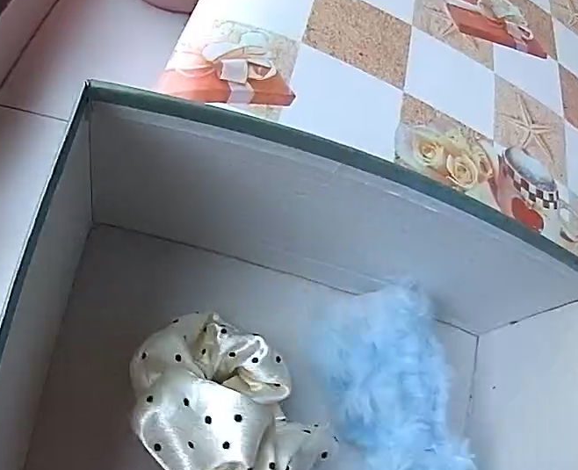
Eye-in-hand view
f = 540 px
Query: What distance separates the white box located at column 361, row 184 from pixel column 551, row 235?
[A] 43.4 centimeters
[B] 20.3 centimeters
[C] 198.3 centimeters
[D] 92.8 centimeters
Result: B
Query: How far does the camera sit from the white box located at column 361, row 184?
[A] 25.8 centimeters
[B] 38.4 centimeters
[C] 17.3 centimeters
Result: C
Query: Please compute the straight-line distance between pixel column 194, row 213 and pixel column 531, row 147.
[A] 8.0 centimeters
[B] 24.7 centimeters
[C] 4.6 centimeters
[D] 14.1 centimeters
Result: B
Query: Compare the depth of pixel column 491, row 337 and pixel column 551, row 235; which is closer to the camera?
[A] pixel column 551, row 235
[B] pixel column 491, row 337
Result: B
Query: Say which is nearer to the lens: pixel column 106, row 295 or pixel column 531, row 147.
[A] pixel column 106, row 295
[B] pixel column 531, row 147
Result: A
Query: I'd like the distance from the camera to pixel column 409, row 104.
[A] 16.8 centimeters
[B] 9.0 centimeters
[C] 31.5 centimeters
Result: C
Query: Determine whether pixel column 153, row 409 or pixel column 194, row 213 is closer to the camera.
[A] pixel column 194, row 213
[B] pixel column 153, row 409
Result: B
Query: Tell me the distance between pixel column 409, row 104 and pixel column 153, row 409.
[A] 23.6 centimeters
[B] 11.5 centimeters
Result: A
